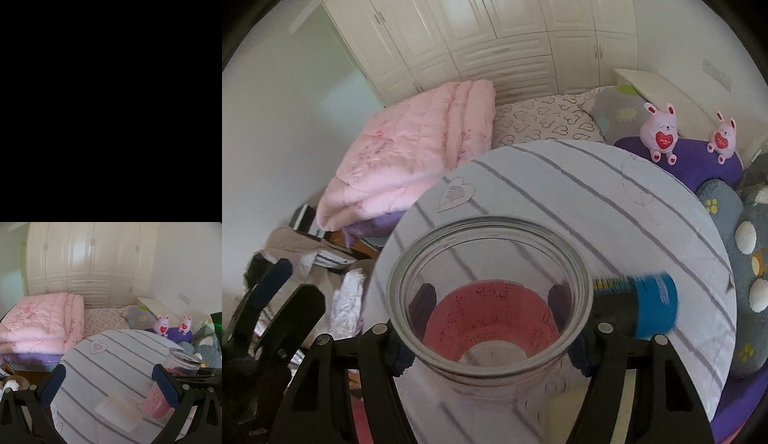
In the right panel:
Determine the distance from the round striped table at 615,212 to the blue-capped tube at 642,304.
approx. 14.3cm
Is distance camera to the blue-capped tube at 642,304 smaller than 30cm? Answer yes or no.
yes
Compare the surface at 616,278 with the round striped table at 615,212: which one is closer to the camera?
the surface at 616,278
Where along the depth axis is the surface at 593,397, counting from the camera?
approx. 4.1cm
Depth estimate for the surface at 484,415, please.
approx. 16.7cm
